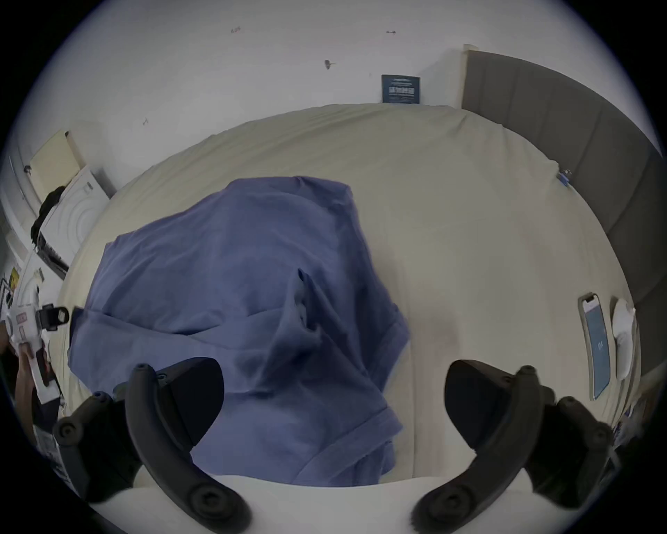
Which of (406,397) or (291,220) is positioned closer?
(406,397)

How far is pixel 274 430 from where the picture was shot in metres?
0.10

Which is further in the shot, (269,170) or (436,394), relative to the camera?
(269,170)

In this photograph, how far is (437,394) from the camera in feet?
0.38

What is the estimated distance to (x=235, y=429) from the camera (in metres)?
0.12

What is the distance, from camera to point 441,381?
119 millimetres

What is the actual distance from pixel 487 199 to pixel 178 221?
1.543ft

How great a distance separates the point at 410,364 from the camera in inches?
5.15

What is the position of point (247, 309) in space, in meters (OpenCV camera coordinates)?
(-0.075, 0.037, 0.160)

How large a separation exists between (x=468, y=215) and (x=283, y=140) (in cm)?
39.2

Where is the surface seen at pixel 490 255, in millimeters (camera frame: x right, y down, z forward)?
(166, -13, 167)

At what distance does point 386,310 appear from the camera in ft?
0.48

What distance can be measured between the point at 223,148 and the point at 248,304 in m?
0.53

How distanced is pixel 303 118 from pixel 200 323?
602 mm

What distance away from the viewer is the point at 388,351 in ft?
0.44

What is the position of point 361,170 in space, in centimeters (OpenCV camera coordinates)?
(4.0, -14.0, 26.1)

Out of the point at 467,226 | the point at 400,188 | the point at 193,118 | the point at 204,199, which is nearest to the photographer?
the point at 467,226

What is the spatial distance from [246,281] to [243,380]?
0.10 meters

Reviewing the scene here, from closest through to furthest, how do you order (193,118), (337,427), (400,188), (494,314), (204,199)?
1. (337,427)
2. (494,314)
3. (400,188)
4. (204,199)
5. (193,118)

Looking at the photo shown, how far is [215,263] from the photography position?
0.642 feet

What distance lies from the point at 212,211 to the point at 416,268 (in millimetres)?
270

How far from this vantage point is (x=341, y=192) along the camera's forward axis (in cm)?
21.4

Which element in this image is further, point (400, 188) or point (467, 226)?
point (400, 188)
